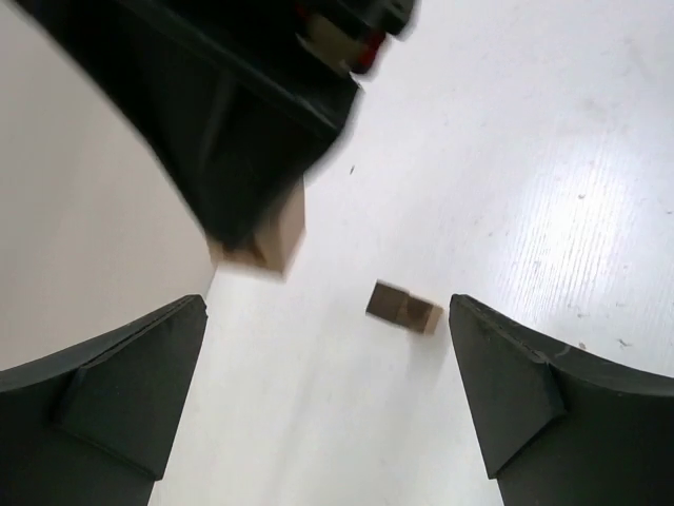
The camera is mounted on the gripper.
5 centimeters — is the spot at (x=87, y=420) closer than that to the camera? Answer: no
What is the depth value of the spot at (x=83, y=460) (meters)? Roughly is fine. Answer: 0.08
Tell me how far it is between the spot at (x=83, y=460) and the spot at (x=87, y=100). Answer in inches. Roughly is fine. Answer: 19
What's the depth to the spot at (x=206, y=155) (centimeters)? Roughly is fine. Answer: 11
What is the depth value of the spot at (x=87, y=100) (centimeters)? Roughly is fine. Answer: 44
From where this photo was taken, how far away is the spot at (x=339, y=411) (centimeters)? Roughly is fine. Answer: 44
